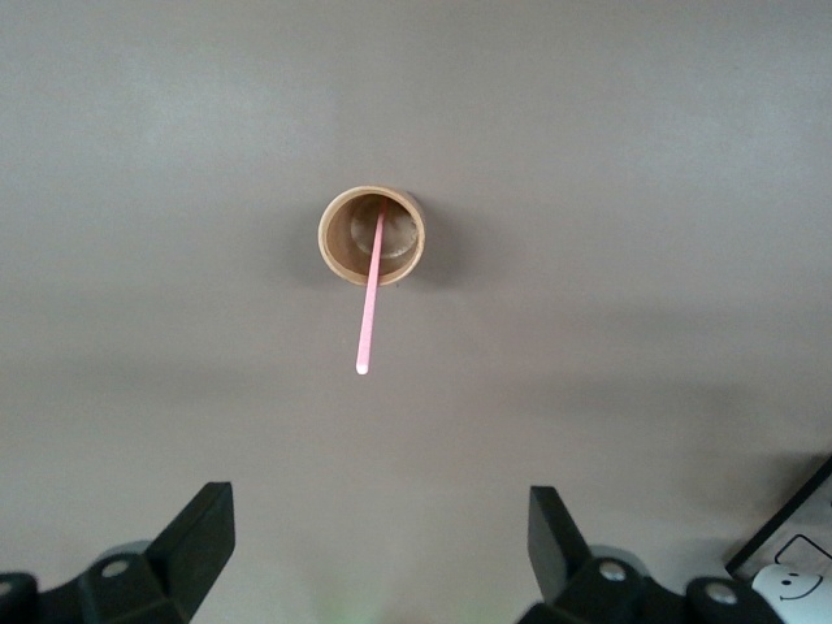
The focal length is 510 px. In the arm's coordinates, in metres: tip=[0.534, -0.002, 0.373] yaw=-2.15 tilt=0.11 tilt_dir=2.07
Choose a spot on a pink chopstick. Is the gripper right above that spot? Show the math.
Pink chopstick: pixel (362, 364)
Where the gripper would land: (423, 295)
Offset right in the picture ≈ -0.036 m
Offset up in the picture ≈ -0.013 m
Picture right, in the arm's axes = (cos(yaw), sin(yaw)) = (cos(-2.15), sin(-2.15)) = (-0.547, -0.837)
Picture up, in the arm's axes = (-sin(yaw), cos(yaw)) = (0.837, -0.547)
Move = offset right * picture right + offset up * picture up = -0.036 * (-0.547, -0.837) + (-0.013) * (0.837, -0.547) = (0.009, 0.037) m
New position = tip + move = (0.534, -0.002) + (0.009, 0.037) = (0.543, 0.035) m
Distance to move = sqrt(0.009^2 + 0.037^2) = 0.038 m
Lined up (within 0.02 m)? 0.038 >= 0.02, so no
